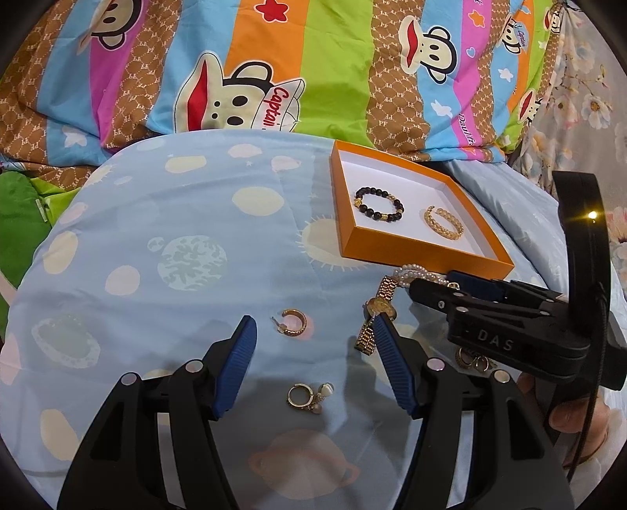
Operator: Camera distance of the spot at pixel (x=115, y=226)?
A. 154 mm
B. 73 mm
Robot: A.
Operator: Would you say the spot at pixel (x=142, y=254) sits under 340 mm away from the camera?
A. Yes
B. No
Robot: A.
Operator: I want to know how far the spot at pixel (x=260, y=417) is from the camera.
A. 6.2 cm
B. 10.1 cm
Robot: B.
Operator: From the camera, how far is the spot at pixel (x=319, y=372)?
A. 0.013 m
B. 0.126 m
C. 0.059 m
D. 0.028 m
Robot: B.
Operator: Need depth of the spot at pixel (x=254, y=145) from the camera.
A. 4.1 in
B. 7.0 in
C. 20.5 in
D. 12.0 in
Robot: D.
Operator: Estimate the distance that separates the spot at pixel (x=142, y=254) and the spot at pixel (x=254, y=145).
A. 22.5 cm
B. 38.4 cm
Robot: A.
